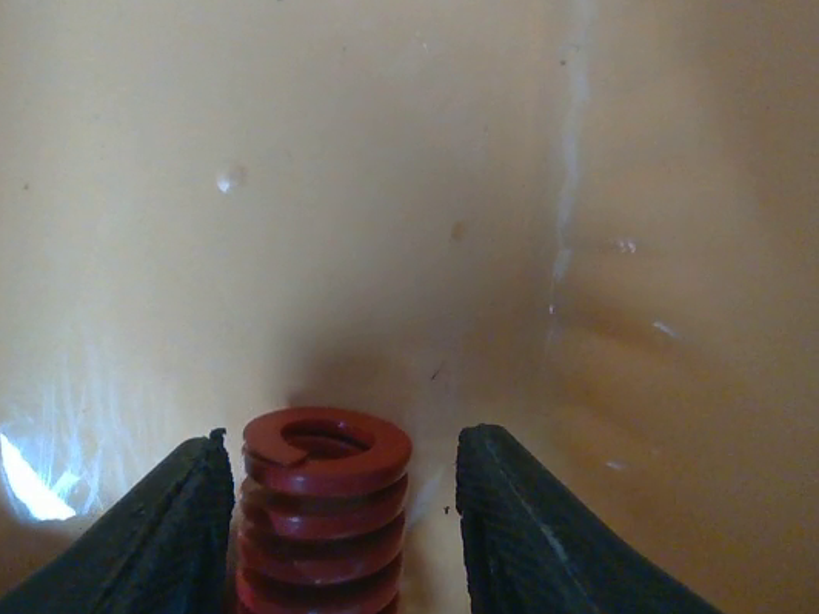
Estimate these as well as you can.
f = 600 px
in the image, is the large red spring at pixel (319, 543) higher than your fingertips No
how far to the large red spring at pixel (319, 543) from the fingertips Roughly 1.5 cm
